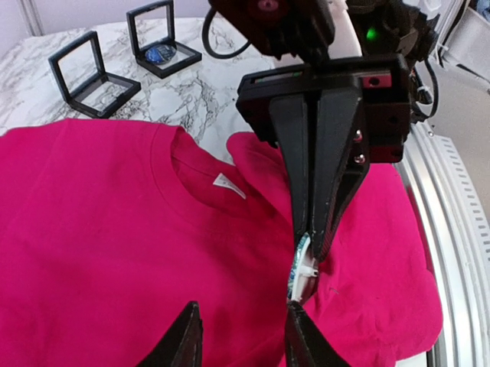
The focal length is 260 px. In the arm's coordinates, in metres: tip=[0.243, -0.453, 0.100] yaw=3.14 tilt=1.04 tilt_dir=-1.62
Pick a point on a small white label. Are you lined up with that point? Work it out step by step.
Small white label: at (222, 181)
Spot straight below the gripper: (235, 323)
Error right in the image: about -0.012 m
Error up in the image: about 0.109 m
Image right, in the arm's axes = (cos(yaw), sin(yaw)) = (cos(3.14), sin(3.14)) = (-1.000, 0.002)
Image up, in the arm's axes = (-sin(yaw), cos(yaw)) = (-0.002, -1.000)
Move = error right * image right + error up * image up = -0.012 * (-1.000, 0.002) + 0.109 * (-0.002, -1.000) = (0.012, -0.109) m
Target = tip + move = (0.243, -0.453) + (0.012, -0.109) = (0.255, -0.562) m
Distance to move = sqrt(0.012^2 + (-0.109)^2) = 0.110 m
Lined up (within 0.02 m)? 0.110 >= 0.02, so no
